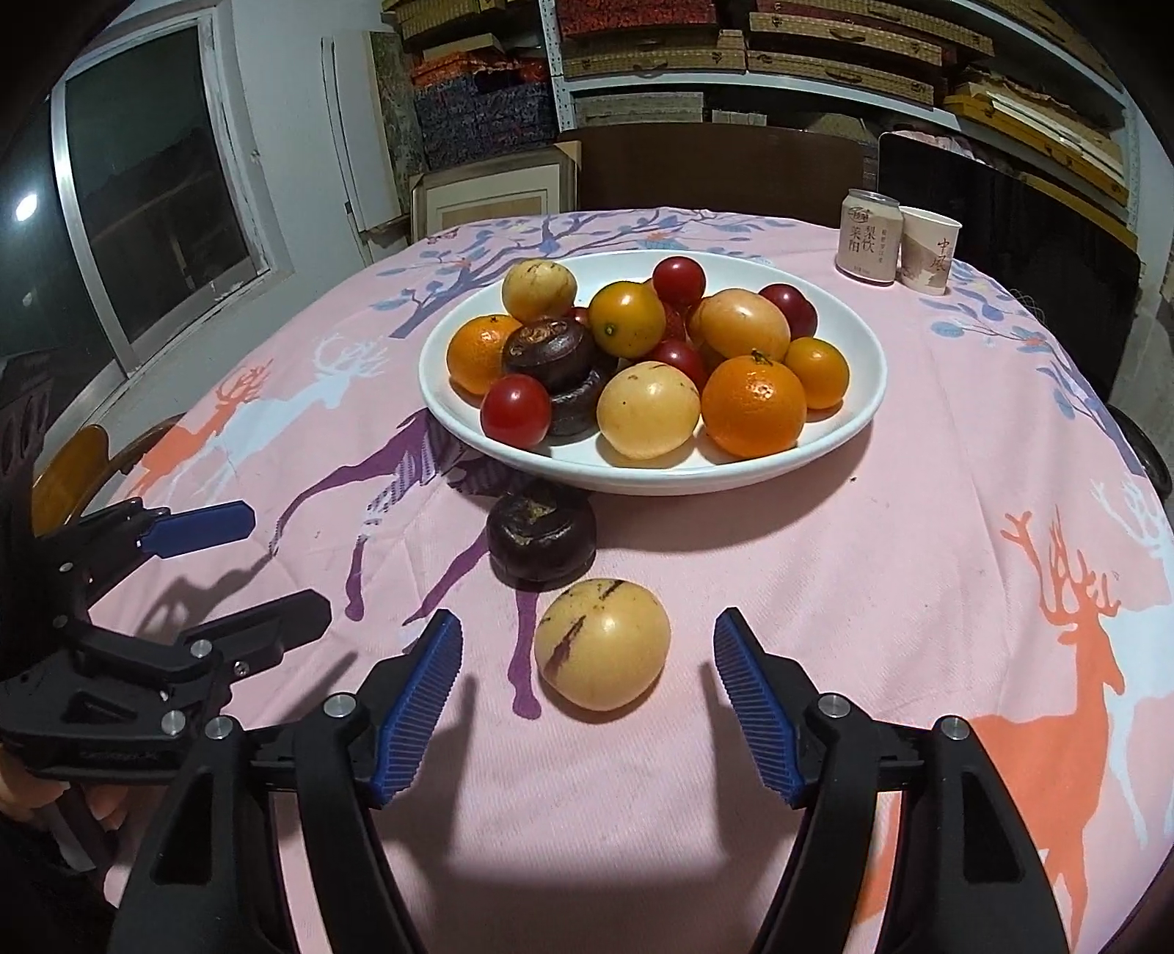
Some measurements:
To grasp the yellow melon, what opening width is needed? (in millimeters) about 38 millimeters
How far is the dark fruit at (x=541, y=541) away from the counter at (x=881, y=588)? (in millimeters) about 127 millimeters
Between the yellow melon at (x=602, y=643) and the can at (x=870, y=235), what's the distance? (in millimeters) about 434 millimeters
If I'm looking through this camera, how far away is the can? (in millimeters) about 311 millimeters
